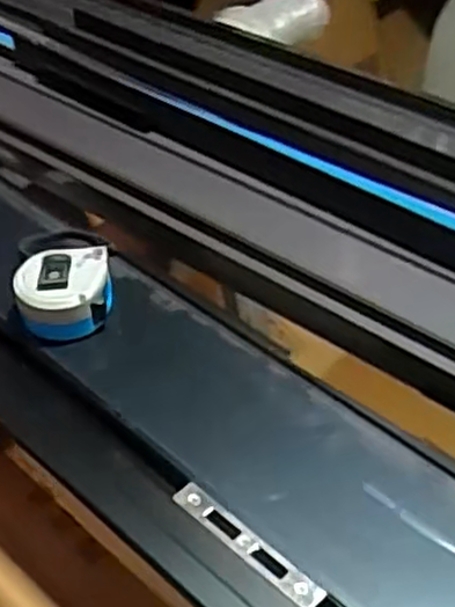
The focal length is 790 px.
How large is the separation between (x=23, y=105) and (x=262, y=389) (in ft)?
1.679

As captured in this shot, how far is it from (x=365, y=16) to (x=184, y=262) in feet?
2.895

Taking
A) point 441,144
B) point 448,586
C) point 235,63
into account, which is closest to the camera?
point 448,586

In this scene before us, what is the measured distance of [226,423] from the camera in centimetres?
50.2

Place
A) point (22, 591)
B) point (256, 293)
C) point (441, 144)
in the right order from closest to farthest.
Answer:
point (256, 293), point (441, 144), point (22, 591)

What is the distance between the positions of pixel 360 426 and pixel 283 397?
0.175ft

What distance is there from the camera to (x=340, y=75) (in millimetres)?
918

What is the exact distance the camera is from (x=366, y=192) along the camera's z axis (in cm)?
70.3

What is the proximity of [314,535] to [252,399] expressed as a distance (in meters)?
0.107

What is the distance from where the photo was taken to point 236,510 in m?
0.456

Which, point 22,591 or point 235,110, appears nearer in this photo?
point 235,110

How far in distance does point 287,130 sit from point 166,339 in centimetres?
30.9

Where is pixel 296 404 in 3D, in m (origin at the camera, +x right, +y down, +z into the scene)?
(0.045, 0.067, 0.515)

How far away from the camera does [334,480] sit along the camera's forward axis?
0.472 metres

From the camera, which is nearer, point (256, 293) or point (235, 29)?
point (256, 293)

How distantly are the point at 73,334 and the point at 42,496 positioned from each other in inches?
34.81

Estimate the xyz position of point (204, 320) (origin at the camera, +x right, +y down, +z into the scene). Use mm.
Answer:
(-17, 13, 574)

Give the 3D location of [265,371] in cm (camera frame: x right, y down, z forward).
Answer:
(2.6, 4.6, 53.5)

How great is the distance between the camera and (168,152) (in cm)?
78.2

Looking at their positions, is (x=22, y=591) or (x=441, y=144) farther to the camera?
(x=22, y=591)

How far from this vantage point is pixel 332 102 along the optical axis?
846 millimetres

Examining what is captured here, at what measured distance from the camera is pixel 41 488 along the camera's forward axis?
135.0 centimetres

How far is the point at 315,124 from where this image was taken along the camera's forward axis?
0.811 metres
